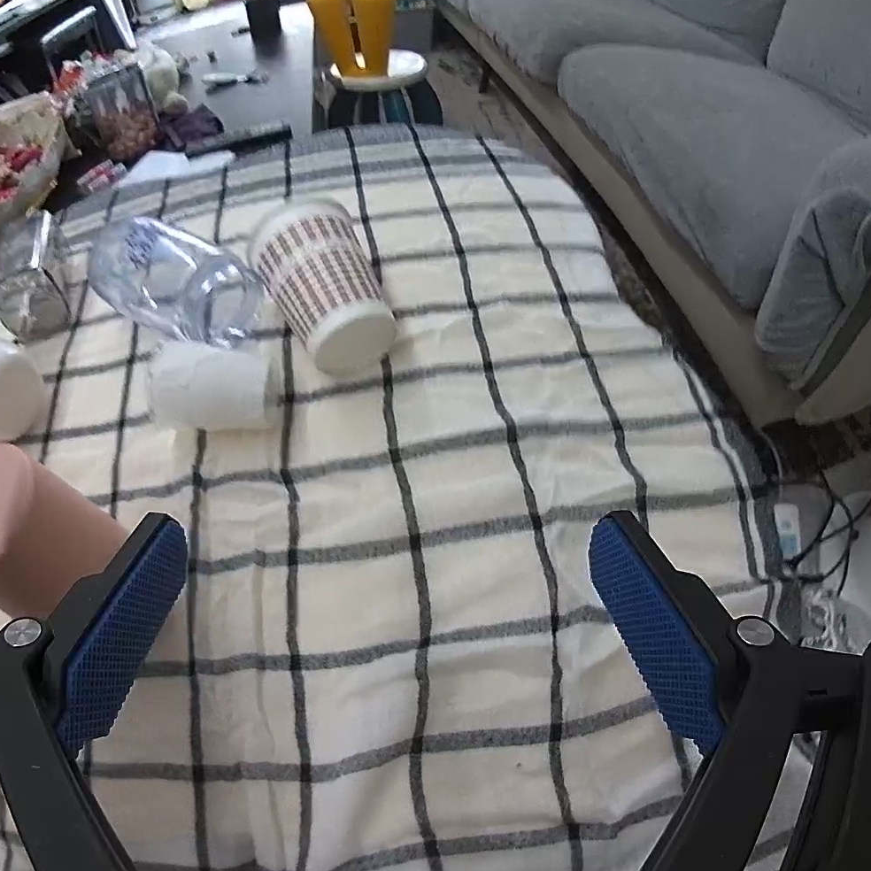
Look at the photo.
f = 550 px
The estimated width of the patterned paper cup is 5.7 cm.
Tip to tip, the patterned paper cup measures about 11.2 cm.
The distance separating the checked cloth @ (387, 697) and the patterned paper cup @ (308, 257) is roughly 23.2 cm.
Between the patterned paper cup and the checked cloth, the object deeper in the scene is the patterned paper cup.
